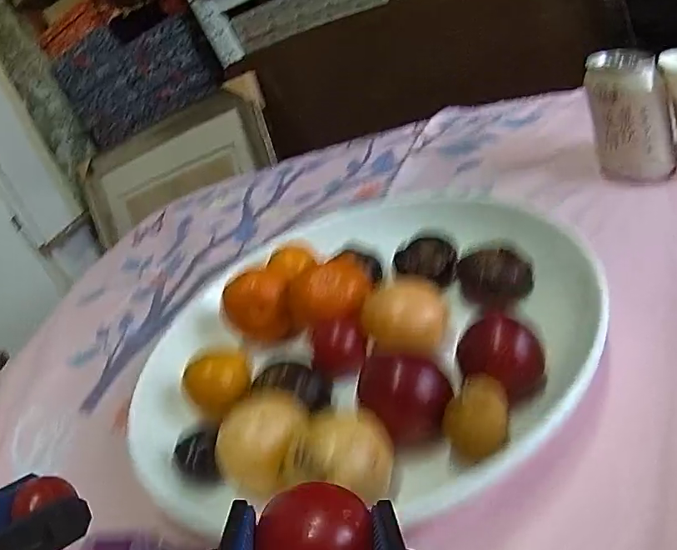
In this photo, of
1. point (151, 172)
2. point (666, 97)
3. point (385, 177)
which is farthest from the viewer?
point (151, 172)

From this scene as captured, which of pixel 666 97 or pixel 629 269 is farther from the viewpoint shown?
pixel 666 97

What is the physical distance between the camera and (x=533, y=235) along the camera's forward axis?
10.76 inches

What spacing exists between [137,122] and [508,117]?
4.101 feet

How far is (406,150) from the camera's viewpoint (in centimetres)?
52.0

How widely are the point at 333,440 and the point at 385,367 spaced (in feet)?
0.128

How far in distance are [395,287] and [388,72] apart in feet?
3.135

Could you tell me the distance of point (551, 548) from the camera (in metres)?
0.150

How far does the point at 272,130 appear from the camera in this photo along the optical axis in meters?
1.226

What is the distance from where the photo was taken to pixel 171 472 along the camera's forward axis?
0.216 metres

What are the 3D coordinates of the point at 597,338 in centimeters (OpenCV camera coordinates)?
(10.0, 2.0, 17.9)

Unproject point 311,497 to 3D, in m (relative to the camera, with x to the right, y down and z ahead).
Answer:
(-0.006, 0.050, 0.108)

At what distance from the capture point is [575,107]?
1.573ft

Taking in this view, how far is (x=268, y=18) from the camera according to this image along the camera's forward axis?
1.152 meters

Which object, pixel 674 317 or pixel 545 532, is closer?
pixel 545 532

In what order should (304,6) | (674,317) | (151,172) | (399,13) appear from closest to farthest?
(674,317), (399,13), (304,6), (151,172)

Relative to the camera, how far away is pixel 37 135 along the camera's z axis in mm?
1352

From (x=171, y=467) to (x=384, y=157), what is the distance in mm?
390

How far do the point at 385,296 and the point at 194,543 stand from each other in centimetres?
15.1

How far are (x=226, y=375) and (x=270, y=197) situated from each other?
0.332 m

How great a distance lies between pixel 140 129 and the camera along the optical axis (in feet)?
4.756

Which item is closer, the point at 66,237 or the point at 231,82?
the point at 231,82

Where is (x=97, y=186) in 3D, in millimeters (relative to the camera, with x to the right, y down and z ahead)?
(-709, -295, 1414)
